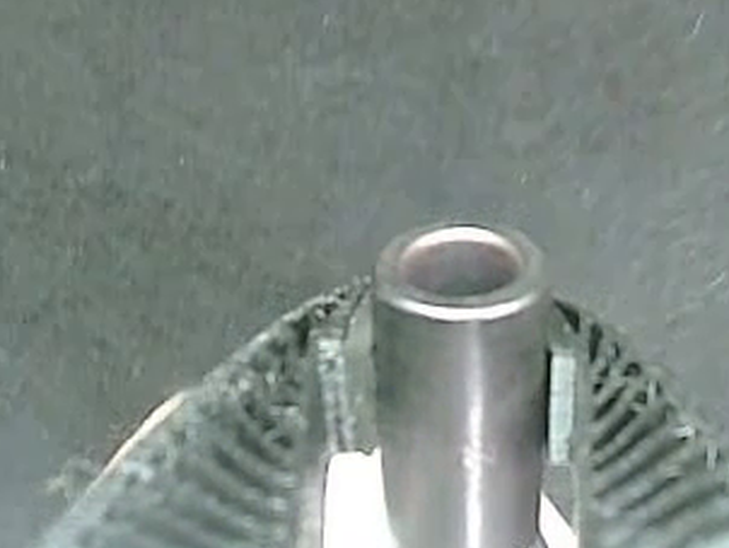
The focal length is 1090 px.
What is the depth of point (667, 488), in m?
0.098
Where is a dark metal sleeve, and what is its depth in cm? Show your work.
Location: (479, 392)
Edge pixels: (377, 399), (546, 399)
Size in the image = 546 - 377 = 169 px
Real size ≈ 1.9 cm
Depth = focal length * real size / size in the image = 1090 * 1.9 / 169 = 12.3 cm
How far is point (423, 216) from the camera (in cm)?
23.3
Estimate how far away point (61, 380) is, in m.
0.241
